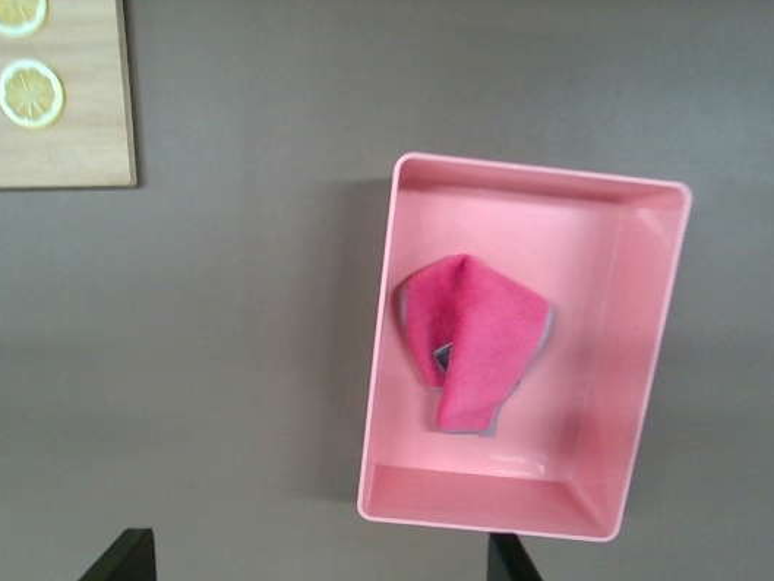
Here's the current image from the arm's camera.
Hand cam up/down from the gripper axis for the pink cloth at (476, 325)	Up.
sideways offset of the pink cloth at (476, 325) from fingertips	Right 12cm.
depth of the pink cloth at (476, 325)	54cm.
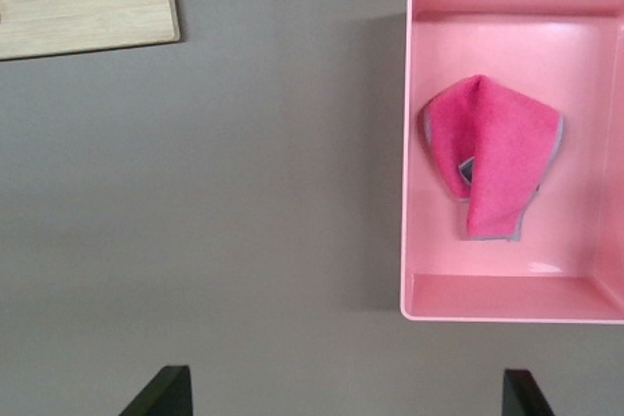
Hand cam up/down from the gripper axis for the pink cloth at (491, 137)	Up.
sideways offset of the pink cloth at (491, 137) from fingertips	Right 12cm.
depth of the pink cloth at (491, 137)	55cm.
